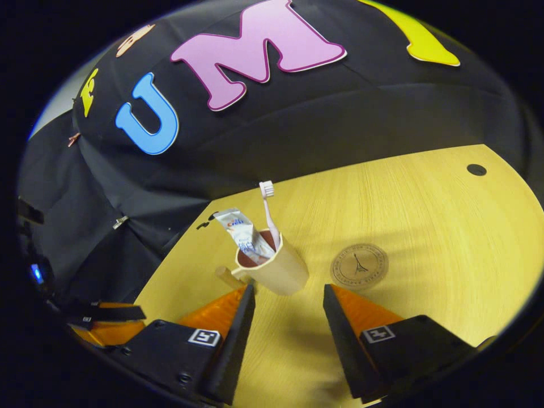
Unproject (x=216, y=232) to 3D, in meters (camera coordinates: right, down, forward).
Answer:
(-0.178, 0.102, 0.555)

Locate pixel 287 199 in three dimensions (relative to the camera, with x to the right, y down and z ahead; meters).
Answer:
(0.042, -0.014, 0.508)

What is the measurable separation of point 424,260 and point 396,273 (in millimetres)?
49

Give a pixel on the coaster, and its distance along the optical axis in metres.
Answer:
(360, 266), 0.237 metres

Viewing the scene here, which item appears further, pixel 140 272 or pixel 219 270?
pixel 140 272

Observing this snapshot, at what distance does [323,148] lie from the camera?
1.519 feet

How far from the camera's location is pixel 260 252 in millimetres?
242

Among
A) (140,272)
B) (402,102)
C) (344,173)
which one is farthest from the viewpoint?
(140,272)

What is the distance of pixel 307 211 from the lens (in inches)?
16.61

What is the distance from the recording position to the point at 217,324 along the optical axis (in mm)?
80

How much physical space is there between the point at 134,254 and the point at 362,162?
117.6 centimetres

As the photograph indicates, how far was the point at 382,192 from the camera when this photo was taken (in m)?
0.33

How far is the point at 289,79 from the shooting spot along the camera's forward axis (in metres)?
0.32

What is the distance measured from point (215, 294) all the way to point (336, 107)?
0.55 m

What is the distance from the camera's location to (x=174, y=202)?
31.99 inches

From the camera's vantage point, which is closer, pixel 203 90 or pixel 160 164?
pixel 203 90

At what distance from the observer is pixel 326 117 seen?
1.245 feet

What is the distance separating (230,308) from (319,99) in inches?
17.67
